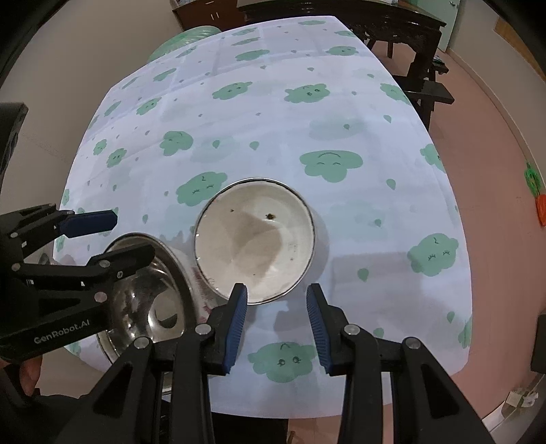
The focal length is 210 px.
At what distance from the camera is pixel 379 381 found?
1.87 inches

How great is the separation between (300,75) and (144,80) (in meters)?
0.442

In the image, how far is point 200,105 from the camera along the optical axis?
0.282 metres

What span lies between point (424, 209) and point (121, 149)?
49.4 centimetres

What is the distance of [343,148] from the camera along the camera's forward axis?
0.220m

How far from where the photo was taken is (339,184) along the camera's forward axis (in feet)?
0.695

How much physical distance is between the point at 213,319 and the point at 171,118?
0.348 metres

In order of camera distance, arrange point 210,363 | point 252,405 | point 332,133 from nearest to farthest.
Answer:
point 210,363
point 252,405
point 332,133

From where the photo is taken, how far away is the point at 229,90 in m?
0.279

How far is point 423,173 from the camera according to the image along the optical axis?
195mm

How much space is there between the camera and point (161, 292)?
0.602 ft

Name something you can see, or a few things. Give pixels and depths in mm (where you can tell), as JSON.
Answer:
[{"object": "steel bowl", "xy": [150, 301]}, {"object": "white bowl", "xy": [254, 239], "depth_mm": 215}, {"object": "worktop", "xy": [341, 113], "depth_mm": 231}]

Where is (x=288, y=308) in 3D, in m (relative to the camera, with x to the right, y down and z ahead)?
(0.013, 0.071, 0.192)

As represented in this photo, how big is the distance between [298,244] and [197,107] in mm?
276

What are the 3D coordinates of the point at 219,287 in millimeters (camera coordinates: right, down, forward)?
(-47, 44, 169)

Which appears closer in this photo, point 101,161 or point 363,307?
point 363,307

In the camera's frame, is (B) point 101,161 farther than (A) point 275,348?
Yes

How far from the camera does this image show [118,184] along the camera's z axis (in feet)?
0.911
